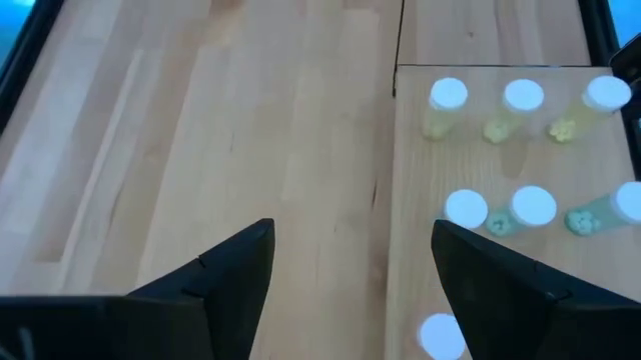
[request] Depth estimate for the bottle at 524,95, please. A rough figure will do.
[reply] 24 centimeters
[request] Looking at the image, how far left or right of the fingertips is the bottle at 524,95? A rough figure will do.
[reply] 14 centimeters to the right
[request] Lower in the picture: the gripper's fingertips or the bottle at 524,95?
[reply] the gripper's fingertips
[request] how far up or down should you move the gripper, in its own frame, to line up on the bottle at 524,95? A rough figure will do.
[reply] 4 centimeters up
